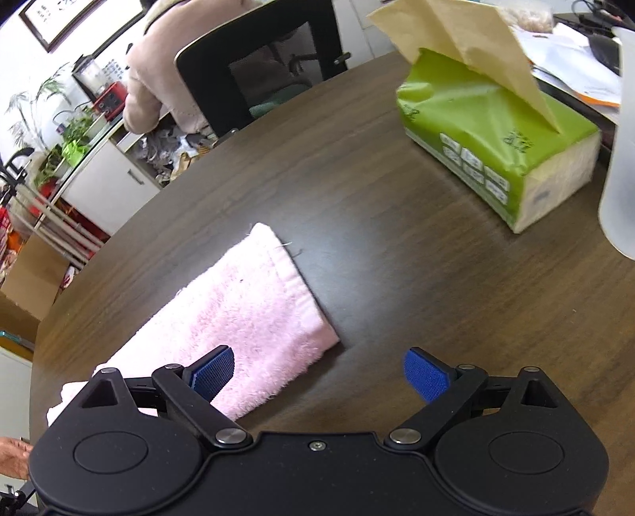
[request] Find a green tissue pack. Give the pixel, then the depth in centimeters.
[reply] (x=495, y=155), 13.7 cm
